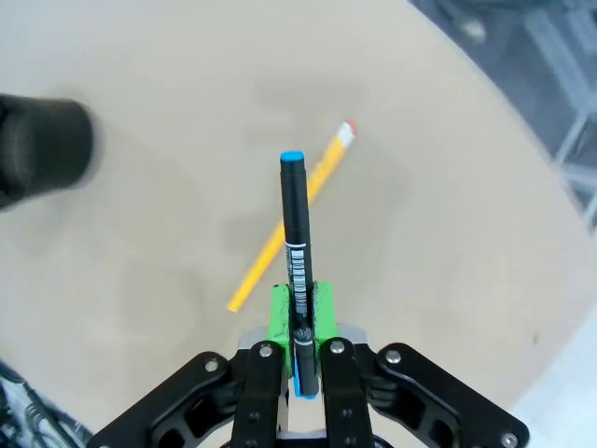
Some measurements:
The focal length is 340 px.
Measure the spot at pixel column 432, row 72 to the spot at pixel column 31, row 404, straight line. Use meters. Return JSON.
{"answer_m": 0.879}
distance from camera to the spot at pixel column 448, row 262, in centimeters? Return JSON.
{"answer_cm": 29.6}
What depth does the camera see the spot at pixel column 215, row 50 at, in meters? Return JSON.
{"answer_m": 0.233}
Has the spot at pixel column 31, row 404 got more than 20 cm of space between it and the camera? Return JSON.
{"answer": true}
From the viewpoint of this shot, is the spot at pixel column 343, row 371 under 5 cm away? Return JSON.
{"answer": false}
